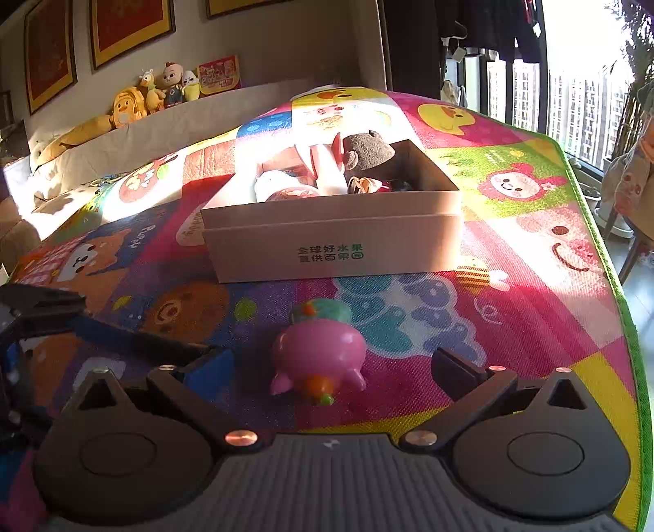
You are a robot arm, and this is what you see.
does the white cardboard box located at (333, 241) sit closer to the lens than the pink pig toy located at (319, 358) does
No
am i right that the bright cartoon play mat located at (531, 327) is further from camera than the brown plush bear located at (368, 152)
No
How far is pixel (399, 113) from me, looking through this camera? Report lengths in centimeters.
Approximately 47.8 cm
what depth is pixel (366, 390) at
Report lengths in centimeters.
Approximately 15.9 cm
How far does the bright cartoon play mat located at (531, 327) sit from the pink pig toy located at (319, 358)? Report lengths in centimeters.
Approximately 14.7 cm
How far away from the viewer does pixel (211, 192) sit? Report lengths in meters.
Approximately 0.448 m
